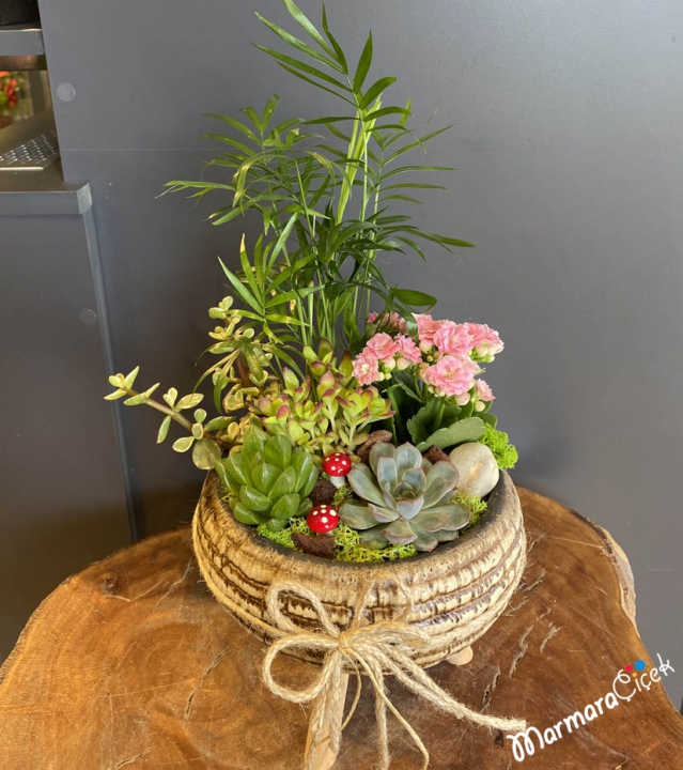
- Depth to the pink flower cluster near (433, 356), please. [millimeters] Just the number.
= 797
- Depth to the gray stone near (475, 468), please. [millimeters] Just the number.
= 796
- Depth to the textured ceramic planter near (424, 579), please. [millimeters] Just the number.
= 720
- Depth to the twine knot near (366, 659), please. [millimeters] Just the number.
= 694
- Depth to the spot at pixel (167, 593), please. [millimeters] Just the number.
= 894
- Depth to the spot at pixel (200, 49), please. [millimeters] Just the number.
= 881
